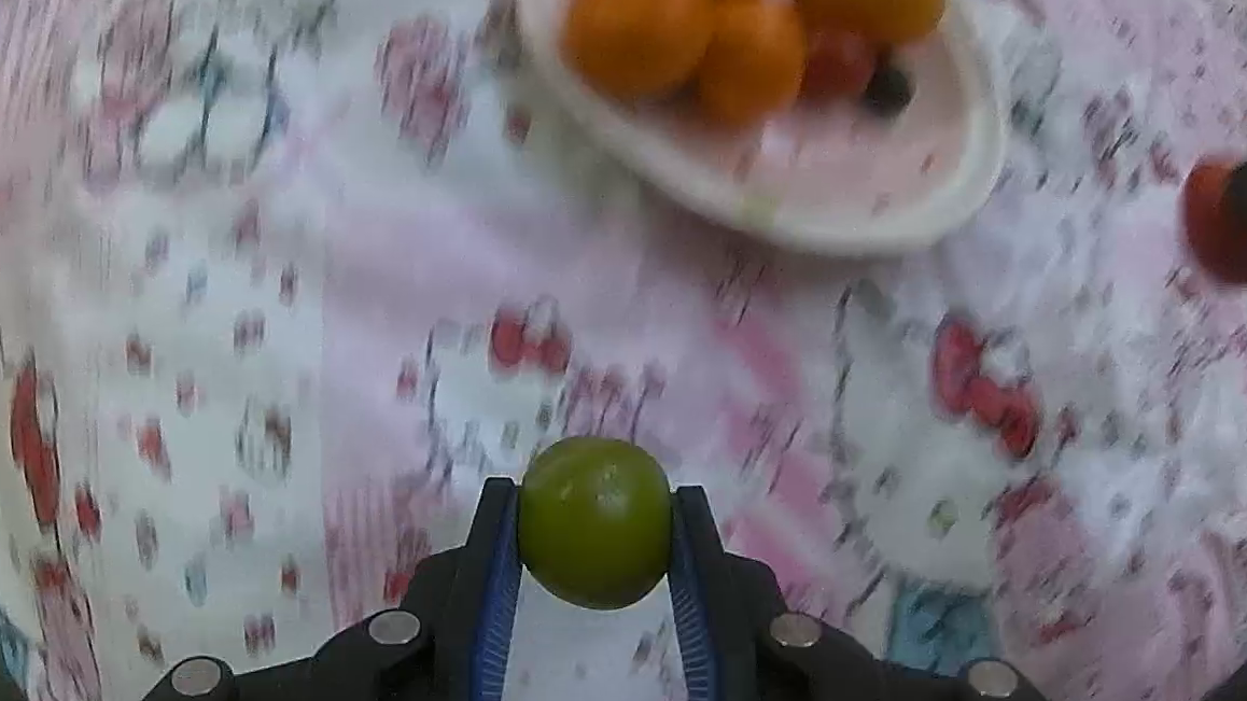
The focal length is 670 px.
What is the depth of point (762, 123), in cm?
22.6
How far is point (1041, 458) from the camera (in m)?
0.202
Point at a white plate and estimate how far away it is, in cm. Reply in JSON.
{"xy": [841, 181], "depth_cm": 22.3}
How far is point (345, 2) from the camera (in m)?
0.192
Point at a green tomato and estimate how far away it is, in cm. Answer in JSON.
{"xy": [596, 502], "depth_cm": 11.1}
